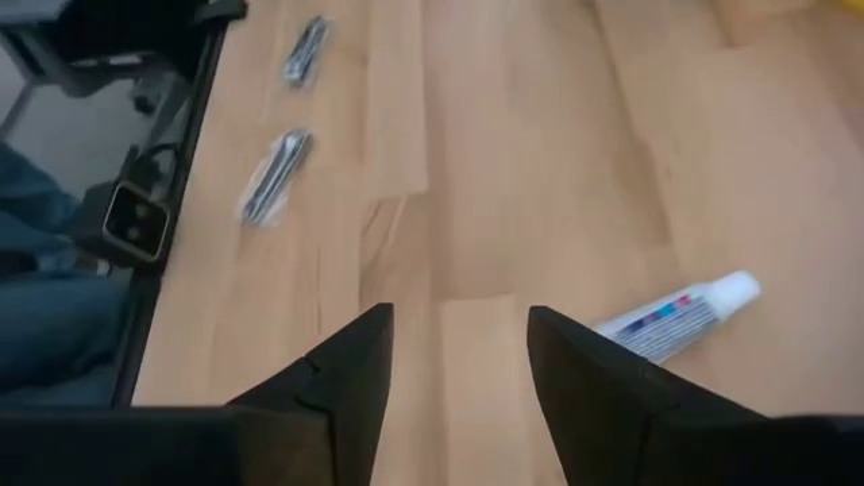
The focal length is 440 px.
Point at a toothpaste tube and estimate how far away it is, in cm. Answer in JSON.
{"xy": [675, 320], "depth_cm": 20.9}
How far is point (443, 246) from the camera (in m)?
0.27
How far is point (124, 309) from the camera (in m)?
0.30
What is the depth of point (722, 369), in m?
0.21
